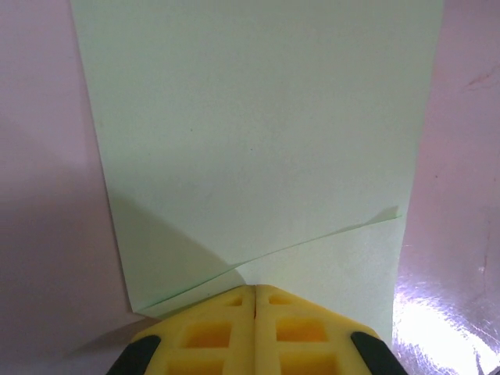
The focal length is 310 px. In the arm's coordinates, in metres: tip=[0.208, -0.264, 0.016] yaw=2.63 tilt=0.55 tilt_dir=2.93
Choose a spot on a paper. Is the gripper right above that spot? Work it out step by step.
Paper: at (259, 123)
Spot straight below the gripper: (253, 299)
Gap right in the image ≈ 0.002 m
Gap up in the image ≈ 0.054 m
Image right, in the arm's axes = (cos(yaw), sin(yaw)) = (cos(2.63), sin(2.63)) = (-0.872, 0.490)
Image up, in the arm's axes = (-sin(yaw), cos(yaw)) = (-0.490, -0.872)
Move = gap right * image right + gap up * image up = 0.002 * (-0.872, 0.490) + 0.054 * (-0.490, -0.872) = (-0.028, -0.046) m
New position = tip + move = (0.208, -0.264) + (-0.028, -0.046) = (0.180, -0.310) m
Distance to move = sqrt((-0.028)^2 + (-0.046)^2) = 0.054 m
Lined up (within 0.02 m)? 0.054 >= 0.02, so no
